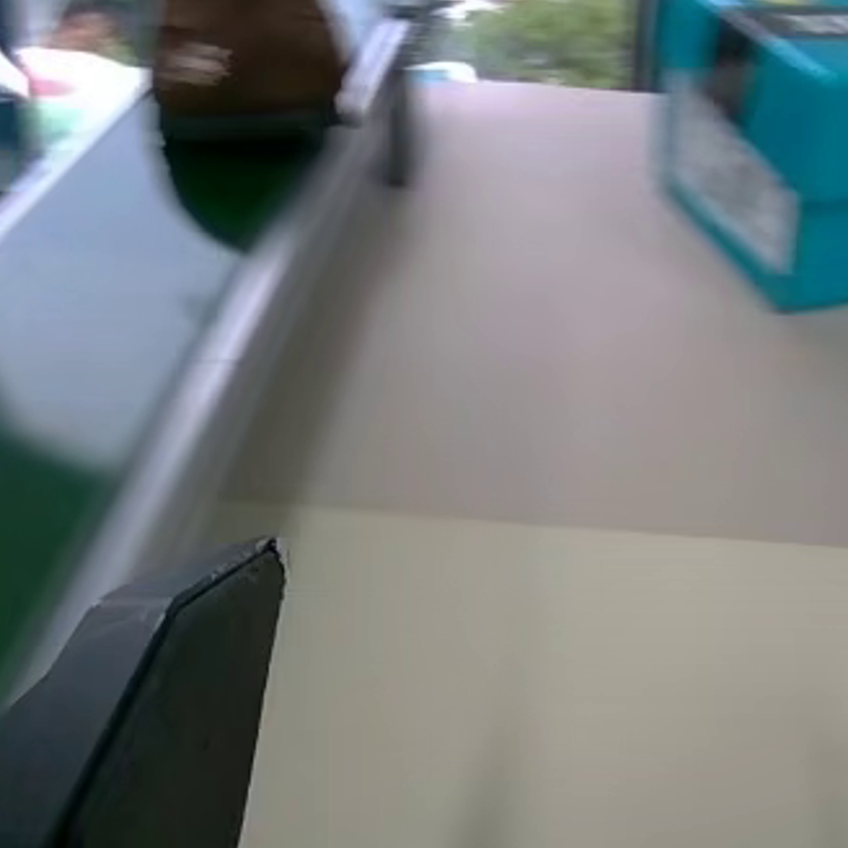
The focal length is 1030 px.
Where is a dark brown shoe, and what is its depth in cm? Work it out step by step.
Location: (252, 68)
Edges: (161, 20), (327, 20)
Apparent size = 327 − 161 = 166 px
Real size ≈ 6.0 cm
Distance from the camera = focal length × real size ÷ apparent size = 1030 × 6.0 ÷ 166 = 37.2 cm
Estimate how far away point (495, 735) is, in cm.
23.2
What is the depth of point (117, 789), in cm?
6.5
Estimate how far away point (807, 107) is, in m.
0.36
